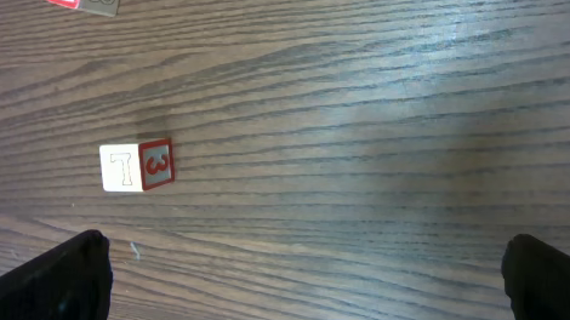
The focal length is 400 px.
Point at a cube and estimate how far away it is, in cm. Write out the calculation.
Pixel: (138, 164)
Opposite edges: (135, 143), (140, 191)
Apparent size = sqrt((140 - 135)**2 + (191 - 143)**2) = 48 px
Actual size ~ 2.9 cm
Distance from the camera = focal length * actual size / apparent size = 400 * 2.9 / 48 = 24.2 cm
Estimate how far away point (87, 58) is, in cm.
28.2
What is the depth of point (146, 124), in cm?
26.9
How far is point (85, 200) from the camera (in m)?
0.292
